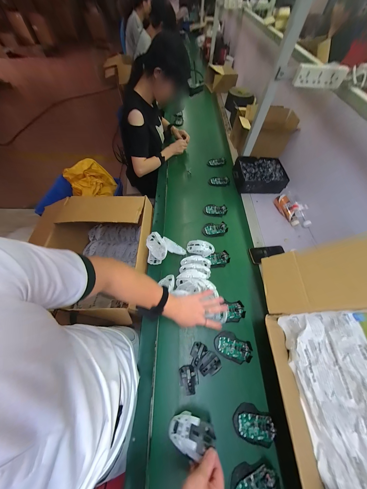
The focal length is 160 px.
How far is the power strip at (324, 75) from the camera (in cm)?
56.5
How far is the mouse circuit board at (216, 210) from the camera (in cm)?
77.9
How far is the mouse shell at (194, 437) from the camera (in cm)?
39.0
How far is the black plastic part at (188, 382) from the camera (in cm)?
46.6
